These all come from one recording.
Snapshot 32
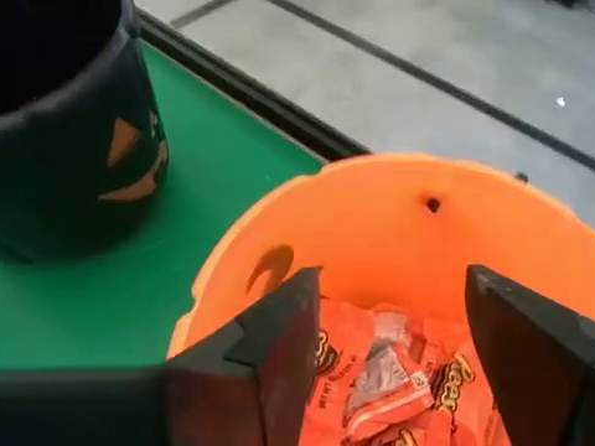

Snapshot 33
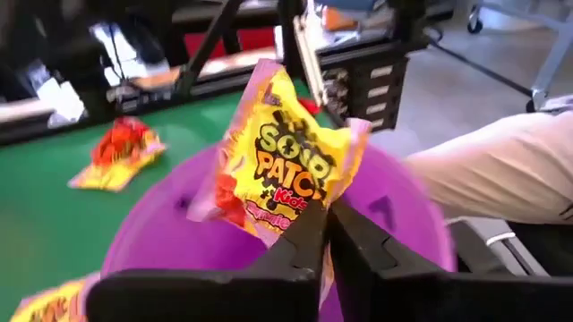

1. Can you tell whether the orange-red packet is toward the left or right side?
left
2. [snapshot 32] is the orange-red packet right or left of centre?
right
